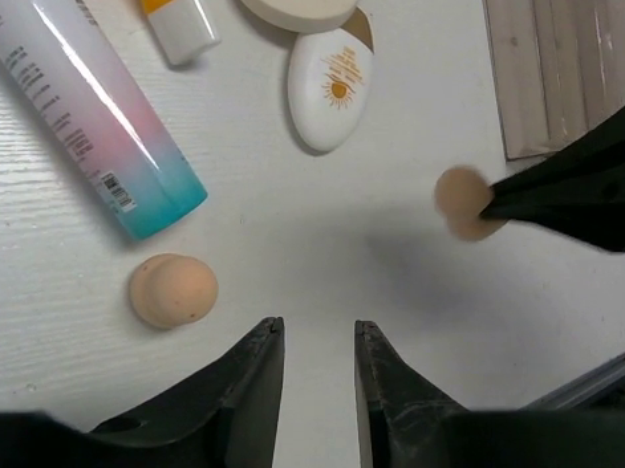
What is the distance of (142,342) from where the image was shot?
0.923 feet

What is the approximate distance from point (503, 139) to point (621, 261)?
25.3 cm

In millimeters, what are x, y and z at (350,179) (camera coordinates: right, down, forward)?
(27, -38, 371)

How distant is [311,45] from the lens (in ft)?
1.098

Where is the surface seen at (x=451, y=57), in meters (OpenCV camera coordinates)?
(0.117, -0.147, 0.442)

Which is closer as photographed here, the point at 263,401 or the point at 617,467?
the point at 617,467

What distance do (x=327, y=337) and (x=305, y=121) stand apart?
0.142 metres

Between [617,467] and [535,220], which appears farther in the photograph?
[535,220]

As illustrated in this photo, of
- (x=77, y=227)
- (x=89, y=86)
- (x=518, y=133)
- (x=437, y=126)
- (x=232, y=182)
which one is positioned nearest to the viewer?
(x=89, y=86)

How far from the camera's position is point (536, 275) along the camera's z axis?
0.494 metres

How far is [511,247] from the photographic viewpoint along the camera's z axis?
0.472 metres

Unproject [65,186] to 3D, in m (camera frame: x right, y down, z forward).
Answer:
(-0.123, -0.024, 0.267)

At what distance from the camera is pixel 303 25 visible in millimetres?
327

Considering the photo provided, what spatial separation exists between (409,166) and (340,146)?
0.067 meters

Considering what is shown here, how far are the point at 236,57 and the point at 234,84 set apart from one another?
17 mm

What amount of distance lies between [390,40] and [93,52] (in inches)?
9.21

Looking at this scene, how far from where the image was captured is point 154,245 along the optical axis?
0.949 ft

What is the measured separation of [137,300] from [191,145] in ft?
0.313

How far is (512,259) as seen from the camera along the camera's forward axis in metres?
0.472

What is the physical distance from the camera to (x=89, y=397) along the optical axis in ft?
0.866

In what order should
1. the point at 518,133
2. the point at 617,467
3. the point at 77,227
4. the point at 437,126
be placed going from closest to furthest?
the point at 617,467, the point at 77,227, the point at 437,126, the point at 518,133

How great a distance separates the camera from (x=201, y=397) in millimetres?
87

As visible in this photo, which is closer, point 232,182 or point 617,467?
point 617,467
